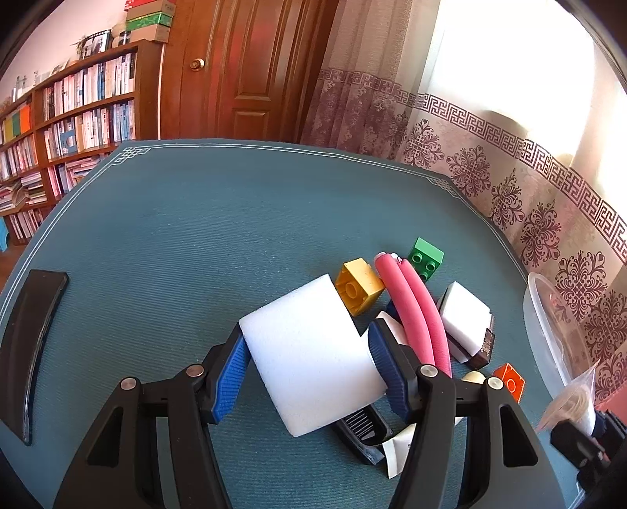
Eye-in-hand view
The distance between the lens and the yellow brick seen at column 359, row 286 is 17.2 centimetres.
The z-distance from the camera to the white sponge seen at column 464, row 313 is 16.8 centimetres.
From the white foam block seen at column 310, row 352 to the white sponge seen at column 464, row 313 it is 14.9 centimetres.
The blue-green table mat seen at column 176, row 255 has a depth from the camera of 19.3 centimetres.
The green brick seen at column 425, row 259 appears at a camera distance of 20.9 centimetres.
The distance of the bent pink foam tube seen at column 415, row 309 from the green brick seen at column 425, row 259 is about 8.1 centimetres.
Subtracting the depth of the white foam block seen at column 310, row 352 from that of the bent pink foam tube seen at column 415, row 309 gives 5.2 centimetres.
